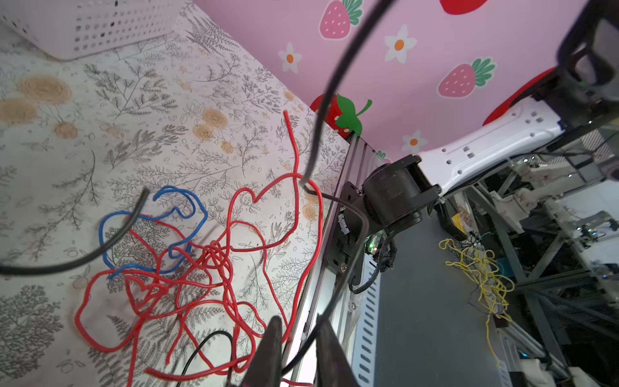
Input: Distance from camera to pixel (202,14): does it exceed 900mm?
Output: No
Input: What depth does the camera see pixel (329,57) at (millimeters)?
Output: 513mm.
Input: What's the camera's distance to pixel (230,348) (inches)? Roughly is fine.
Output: The depth is 9in.
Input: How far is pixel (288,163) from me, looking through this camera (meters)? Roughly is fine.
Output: Estimated at 0.40m.
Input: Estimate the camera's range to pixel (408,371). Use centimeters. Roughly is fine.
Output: I'd say 32cm.
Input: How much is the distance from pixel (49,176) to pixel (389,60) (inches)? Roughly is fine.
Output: I'd say 23in.
